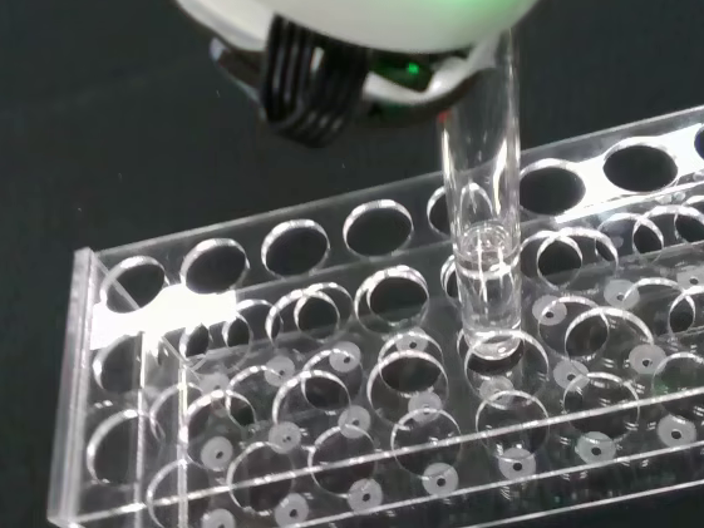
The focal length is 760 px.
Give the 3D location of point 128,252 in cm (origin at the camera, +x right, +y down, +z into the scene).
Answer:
(-6.4, -0.3, 22.1)

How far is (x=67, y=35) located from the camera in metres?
0.424

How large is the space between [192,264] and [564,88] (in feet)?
0.620

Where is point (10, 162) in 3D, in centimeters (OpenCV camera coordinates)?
(-16.5, -4.9, 37.4)

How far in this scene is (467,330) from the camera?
0.660 feet

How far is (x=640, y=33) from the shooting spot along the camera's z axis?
338mm

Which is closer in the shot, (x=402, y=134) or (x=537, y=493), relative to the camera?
(x=537, y=493)

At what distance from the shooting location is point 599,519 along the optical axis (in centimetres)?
22.7

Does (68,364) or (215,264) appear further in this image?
(215,264)

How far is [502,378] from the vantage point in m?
0.203

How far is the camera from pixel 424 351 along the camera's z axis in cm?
20.9

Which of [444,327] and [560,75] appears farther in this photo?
[560,75]

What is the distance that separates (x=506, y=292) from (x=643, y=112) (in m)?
0.163

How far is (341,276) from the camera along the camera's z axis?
21.2 cm

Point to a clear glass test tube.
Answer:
[483,218]

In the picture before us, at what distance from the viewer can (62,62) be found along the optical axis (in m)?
0.412

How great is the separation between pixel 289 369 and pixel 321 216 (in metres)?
0.045

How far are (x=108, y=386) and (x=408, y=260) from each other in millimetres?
89
